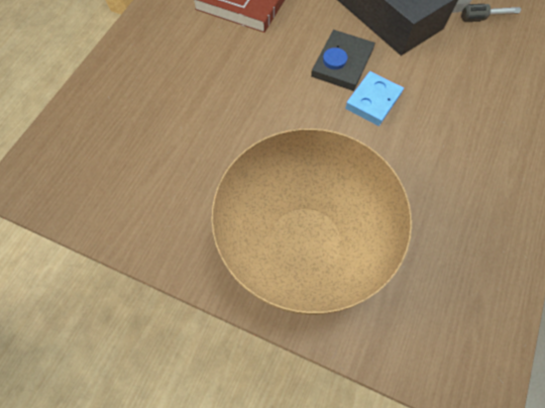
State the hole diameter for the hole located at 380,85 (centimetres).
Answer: ~2 cm
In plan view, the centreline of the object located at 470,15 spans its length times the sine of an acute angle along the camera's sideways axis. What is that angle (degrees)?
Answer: ~89 deg
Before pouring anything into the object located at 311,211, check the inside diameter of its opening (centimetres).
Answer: ~20 cm
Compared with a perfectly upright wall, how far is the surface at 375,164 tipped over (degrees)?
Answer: ~4 deg
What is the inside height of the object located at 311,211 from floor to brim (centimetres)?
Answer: ~10 cm
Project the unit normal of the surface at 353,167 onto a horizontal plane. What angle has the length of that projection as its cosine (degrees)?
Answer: ~20 deg
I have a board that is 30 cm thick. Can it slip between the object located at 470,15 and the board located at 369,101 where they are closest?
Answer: no
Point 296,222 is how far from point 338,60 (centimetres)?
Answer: ~26 cm
